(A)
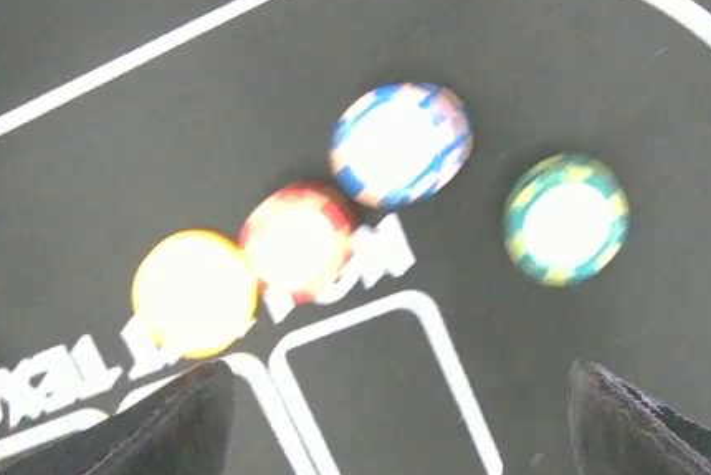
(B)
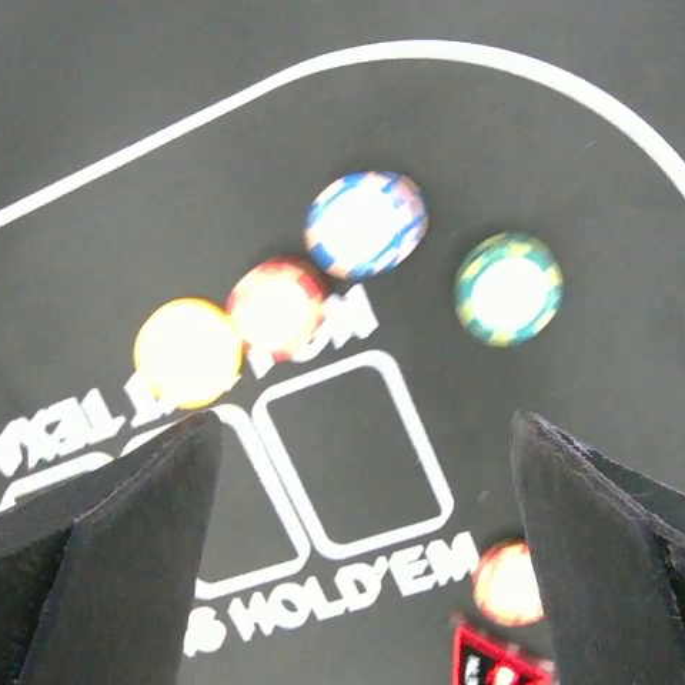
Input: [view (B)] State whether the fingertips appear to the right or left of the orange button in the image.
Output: right
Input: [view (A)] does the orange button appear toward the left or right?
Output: left
